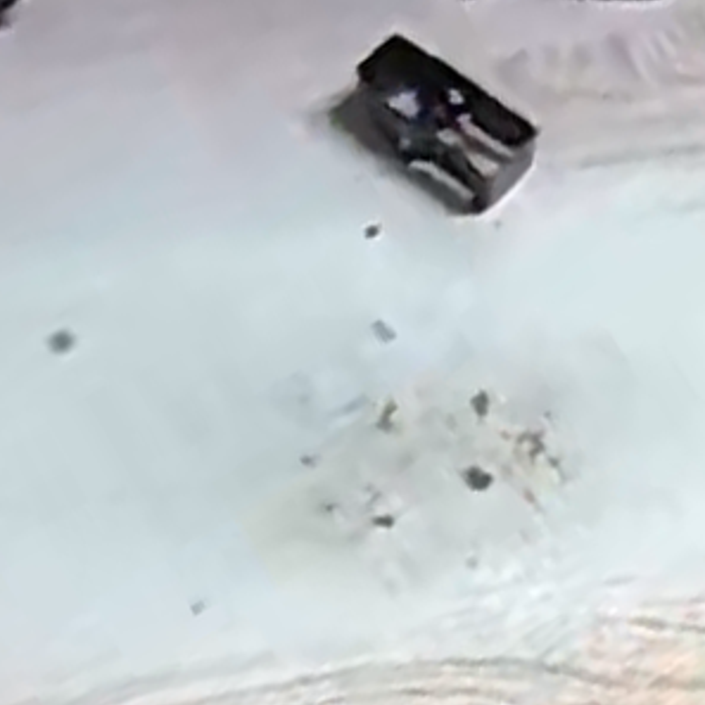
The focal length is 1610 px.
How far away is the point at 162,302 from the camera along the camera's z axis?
1.401 ft

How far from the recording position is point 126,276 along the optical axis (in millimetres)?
431

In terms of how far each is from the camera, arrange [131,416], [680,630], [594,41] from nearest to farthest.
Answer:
[680,630]
[131,416]
[594,41]

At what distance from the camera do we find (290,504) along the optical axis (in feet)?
1.300

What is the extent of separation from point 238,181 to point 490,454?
106mm

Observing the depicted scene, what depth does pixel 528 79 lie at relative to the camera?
45.4 centimetres

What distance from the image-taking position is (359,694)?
1.215ft

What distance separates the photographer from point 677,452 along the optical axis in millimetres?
396

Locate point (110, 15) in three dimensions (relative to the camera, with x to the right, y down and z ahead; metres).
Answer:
(-0.068, -0.095, 0.469)

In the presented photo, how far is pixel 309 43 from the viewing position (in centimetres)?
46.5

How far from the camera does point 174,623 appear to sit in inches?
15.08

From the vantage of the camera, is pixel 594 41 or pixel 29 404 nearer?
pixel 29 404

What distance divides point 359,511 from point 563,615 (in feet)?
0.185

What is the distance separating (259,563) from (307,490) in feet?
0.074

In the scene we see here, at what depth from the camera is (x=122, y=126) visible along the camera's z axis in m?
0.452

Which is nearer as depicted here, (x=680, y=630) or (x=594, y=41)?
(x=680, y=630)

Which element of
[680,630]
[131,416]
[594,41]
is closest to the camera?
[680,630]

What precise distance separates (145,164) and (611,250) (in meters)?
0.128

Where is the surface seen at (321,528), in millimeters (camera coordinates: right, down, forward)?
(-8, 43, 393)

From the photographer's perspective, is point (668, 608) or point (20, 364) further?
point (20, 364)

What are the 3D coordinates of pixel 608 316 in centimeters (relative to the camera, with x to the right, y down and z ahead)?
(6.6, -0.9, 41.6)

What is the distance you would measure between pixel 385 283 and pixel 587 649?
113 millimetres

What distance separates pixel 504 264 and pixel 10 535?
0.470 ft
